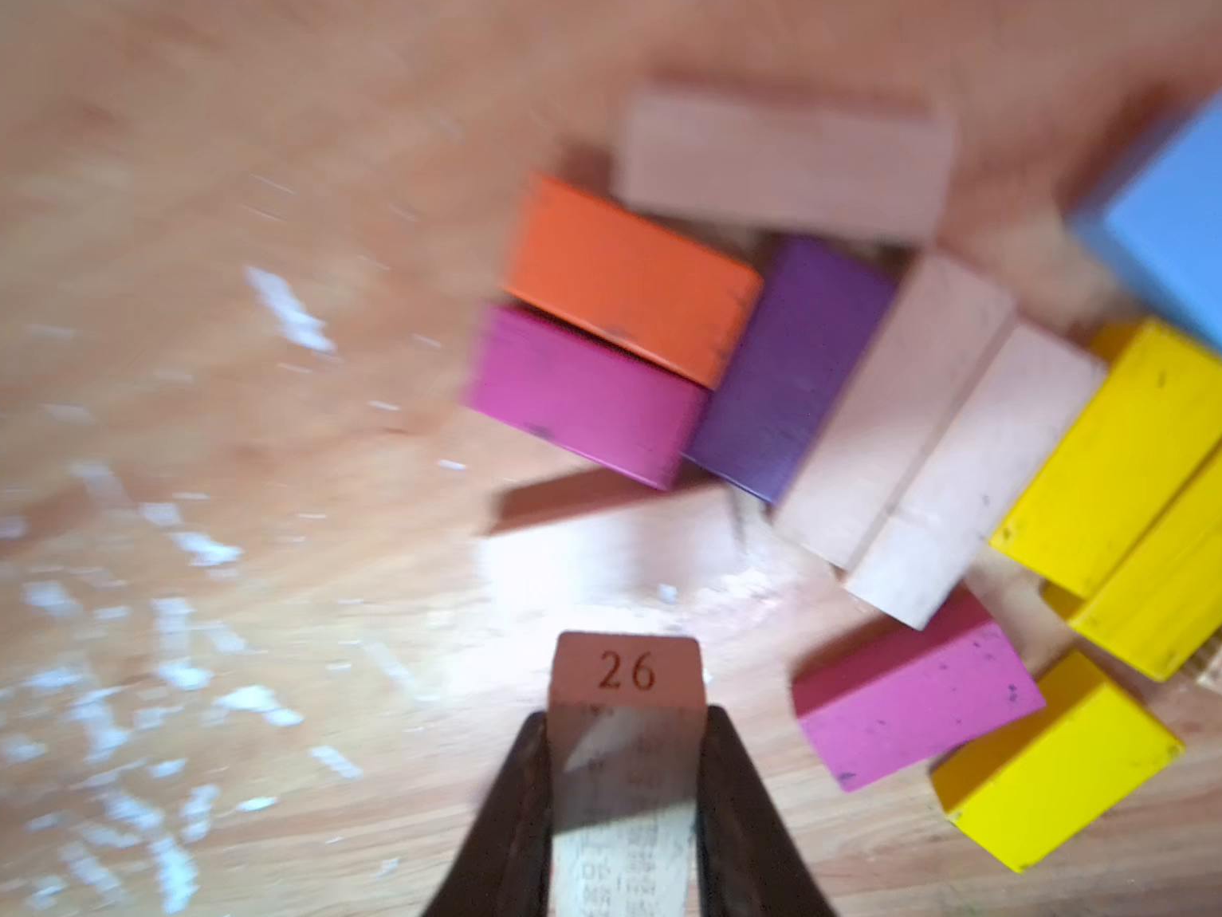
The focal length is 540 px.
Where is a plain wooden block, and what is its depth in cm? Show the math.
Pixel: (1039, 379)
Edges: (933, 448), (1014, 502)
Span in pixels = √((1014 − 933)² + (502 − 448)²) = 97 px
Real span ≈ 2.4 cm
Distance from the camera = focal length × real span / span in pixels = 540 × 2.4 / 97 = 13.4 cm
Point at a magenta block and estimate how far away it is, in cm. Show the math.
Pixel: (556, 383)
Edges: (482, 352), (687, 440)
Span in pixels = √((687 − 482)² + (440 − 352)²) = 223 px
Real span ≈ 6.0 cm
Distance from the camera = focal length × real span / span in pixels = 540 × 6.0 / 223 = 14.5 cm
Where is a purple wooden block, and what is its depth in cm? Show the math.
Pixel: (816, 316)
Edges: (740, 343), (838, 394)
Span in pixels = √((838 − 740)² + (394 − 343)²) = 110 px
Real span ≈ 2.8 cm
Distance from the camera = focal length × real span / span in pixels = 540 × 2.8 / 110 = 13.7 cm
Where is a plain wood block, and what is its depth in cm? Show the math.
Pixel: (944, 327)
Edges: (847, 385), (937, 437)
Span in pixels = √((937 − 847)² + (437 − 385)²) = 104 px
Real span ≈ 2.6 cm
Distance from the camera = focal length × real span / span in pixels = 540 × 2.6 / 104 = 13.5 cm
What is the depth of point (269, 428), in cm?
17.9
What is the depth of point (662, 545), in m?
0.157
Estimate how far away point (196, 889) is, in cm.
23.8
